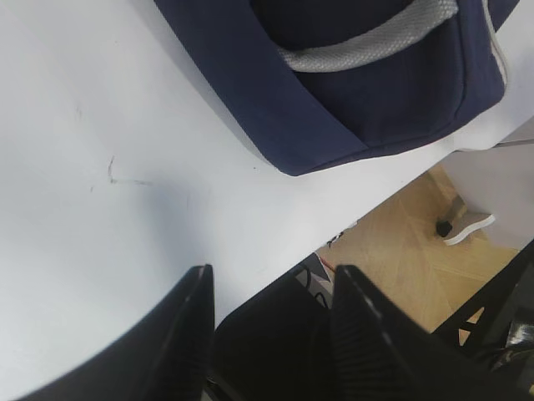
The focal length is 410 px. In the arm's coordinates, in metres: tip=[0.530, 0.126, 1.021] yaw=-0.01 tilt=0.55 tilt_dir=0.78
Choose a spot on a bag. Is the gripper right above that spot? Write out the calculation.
Bag: at (332, 83)
Going straight down, the gripper lands at: (159, 230)
Offset right in the picture ≈ 0.069 m
Offset up in the picture ≈ 0.089 m
Picture right, in the arm's axes = (cos(yaw), sin(yaw)) = (cos(-0.01), sin(-0.01)) = (1.000, -0.010)
Picture up, in the arm's axes = (-sin(yaw), cos(yaw)) = (0.010, 1.000)
Move = offset right × picture right + offset up × picture up = 0.069 × (1.000, -0.010) + 0.089 × (0.010, 1.000) = (0.070, 0.088) m
Target = tip + move = (0.530, 0.126) + (0.070, 0.088) = (0.600, 0.214) m
Distance to move = √(0.070² + 0.088²) = 0.112 m
Lined up (within 0.02 m)? 0.112 ≥ 0.02, so no
